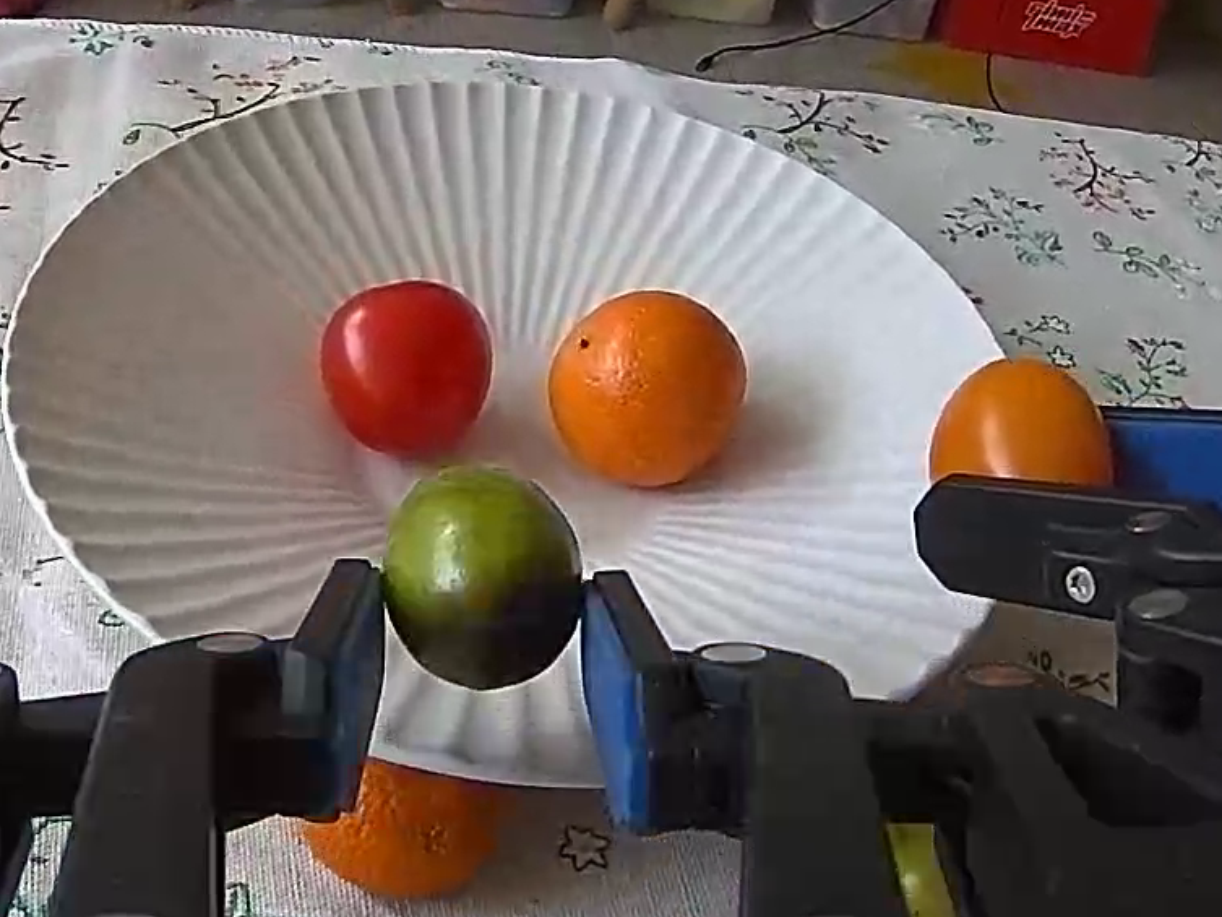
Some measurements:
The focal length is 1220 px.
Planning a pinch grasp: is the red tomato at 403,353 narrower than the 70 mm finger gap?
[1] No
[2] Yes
[2] Yes
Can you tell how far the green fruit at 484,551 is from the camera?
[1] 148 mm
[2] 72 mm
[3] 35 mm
[1] 148 mm
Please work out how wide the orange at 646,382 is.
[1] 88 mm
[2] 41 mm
[2] 41 mm
